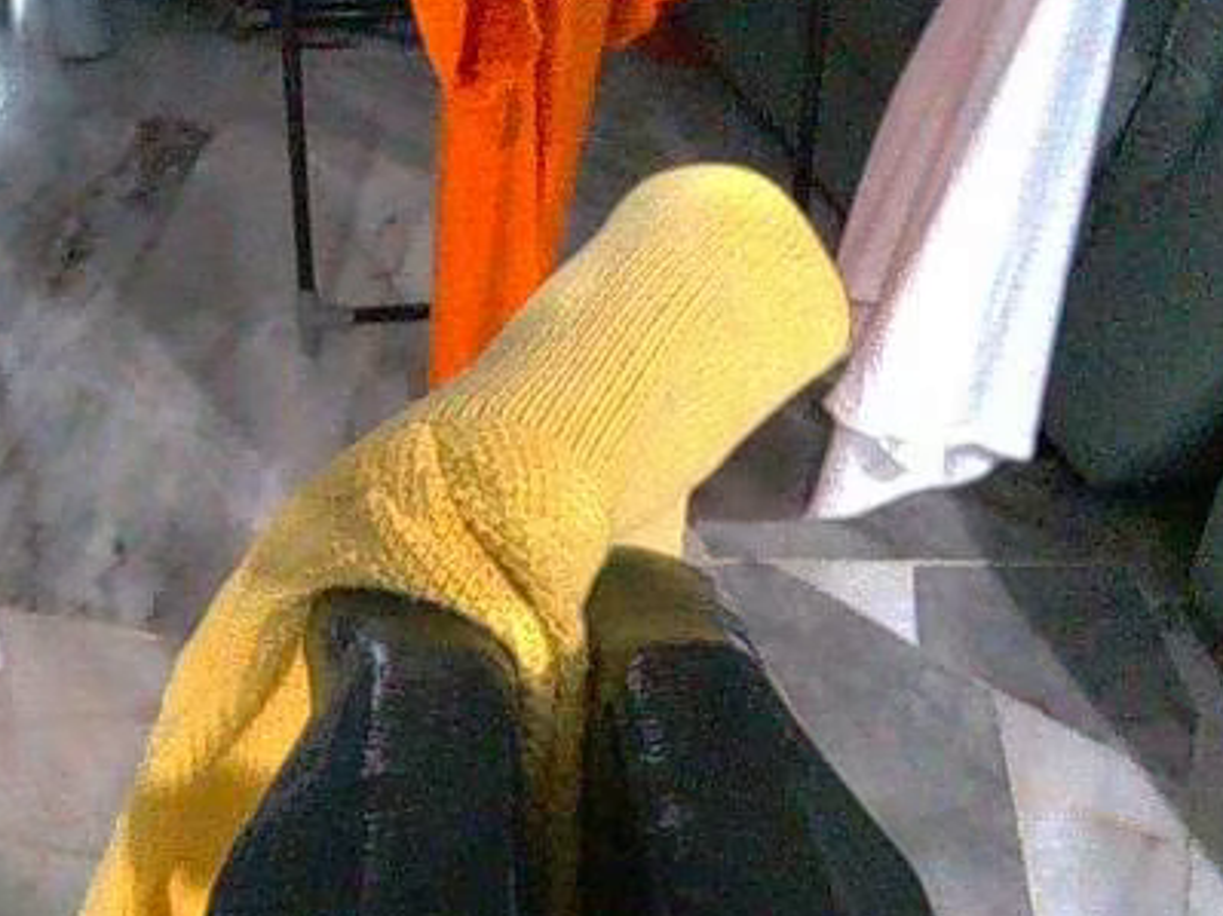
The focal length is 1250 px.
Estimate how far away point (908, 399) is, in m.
0.81
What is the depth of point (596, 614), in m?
0.08
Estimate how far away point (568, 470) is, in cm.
8.1
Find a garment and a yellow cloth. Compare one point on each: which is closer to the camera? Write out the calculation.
Garment: at (963, 225), depth ~ 74.0 cm
Yellow cloth: at (485, 503), depth ~ 7.8 cm
Depths: 7.8 < 74.0
Closer to the camera: yellow cloth
